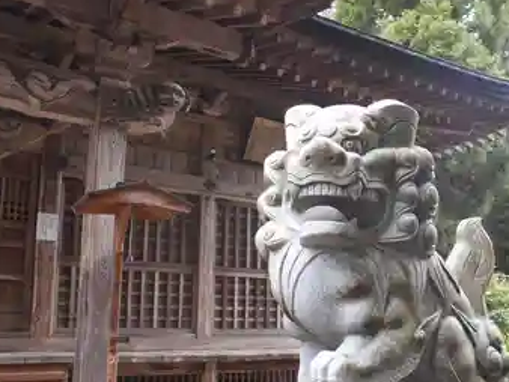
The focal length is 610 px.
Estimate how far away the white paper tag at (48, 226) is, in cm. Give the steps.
Edge pixels: (47, 212), (47, 241)
Real size ≈ 31.4 cm
Size in the image = 241 - 212 = 29 px
Depth = focal length * real size / size in the image = 610 * 31.4 / 29 = 660.5 cm
